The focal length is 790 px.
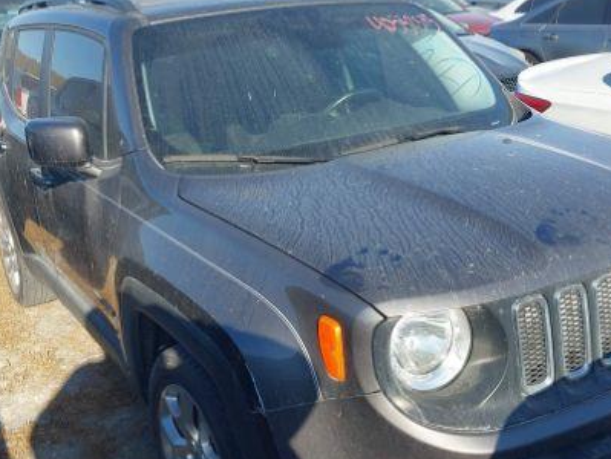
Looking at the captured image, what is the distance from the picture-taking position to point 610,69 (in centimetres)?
460

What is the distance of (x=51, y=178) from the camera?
140 inches

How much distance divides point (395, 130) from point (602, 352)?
49.6 inches

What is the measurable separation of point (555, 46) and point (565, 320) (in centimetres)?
908

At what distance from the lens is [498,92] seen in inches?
139

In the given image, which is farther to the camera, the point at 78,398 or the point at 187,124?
the point at 78,398

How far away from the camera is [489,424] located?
6.45ft

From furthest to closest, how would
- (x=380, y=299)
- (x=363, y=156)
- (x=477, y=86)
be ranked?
(x=477, y=86)
(x=363, y=156)
(x=380, y=299)

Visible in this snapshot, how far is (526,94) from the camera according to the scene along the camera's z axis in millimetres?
4867

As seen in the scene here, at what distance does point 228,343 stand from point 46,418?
1916mm

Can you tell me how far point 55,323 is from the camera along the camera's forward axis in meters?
4.82

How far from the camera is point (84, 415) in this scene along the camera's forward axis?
12.2 feet

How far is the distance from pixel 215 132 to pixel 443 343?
1.30 metres

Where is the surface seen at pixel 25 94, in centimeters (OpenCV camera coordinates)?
(-150, -72, 413)

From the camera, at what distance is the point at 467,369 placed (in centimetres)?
203

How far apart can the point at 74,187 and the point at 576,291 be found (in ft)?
7.02

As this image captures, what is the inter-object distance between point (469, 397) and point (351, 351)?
335 mm

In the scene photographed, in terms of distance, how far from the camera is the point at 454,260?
2.06 metres

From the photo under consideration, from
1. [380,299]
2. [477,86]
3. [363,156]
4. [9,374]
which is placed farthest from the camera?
[9,374]

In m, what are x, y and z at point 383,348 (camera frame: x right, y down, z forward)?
(0.19, 0.29, 1.93)

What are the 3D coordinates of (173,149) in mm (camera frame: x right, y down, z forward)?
(-483, -295, 2858)

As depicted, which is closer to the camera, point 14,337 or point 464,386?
point 464,386

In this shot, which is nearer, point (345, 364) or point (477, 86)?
point (345, 364)
